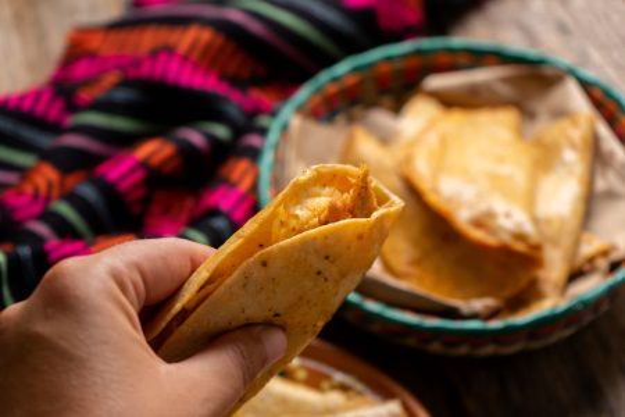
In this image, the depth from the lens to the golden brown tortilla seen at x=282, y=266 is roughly 0.52 m.
